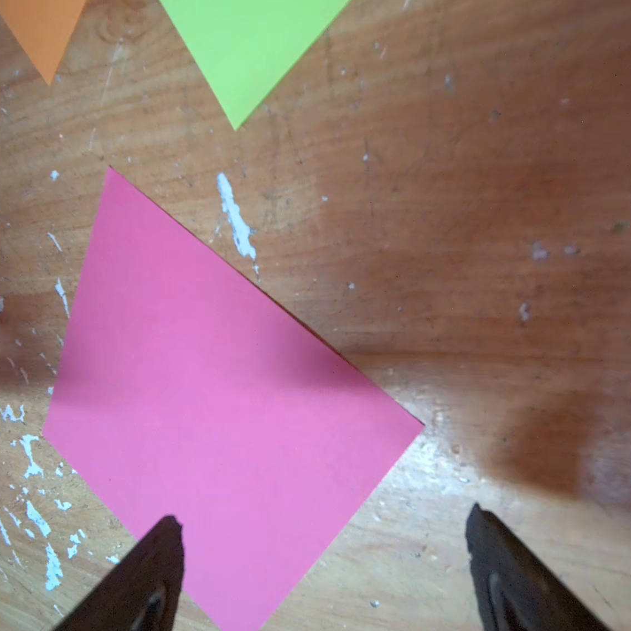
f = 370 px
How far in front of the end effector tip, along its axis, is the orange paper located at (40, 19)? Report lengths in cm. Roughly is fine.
11 centimeters.

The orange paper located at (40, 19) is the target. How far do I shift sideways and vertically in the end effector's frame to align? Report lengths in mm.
The gripper should go 110 millimeters left and 121 millimeters up.

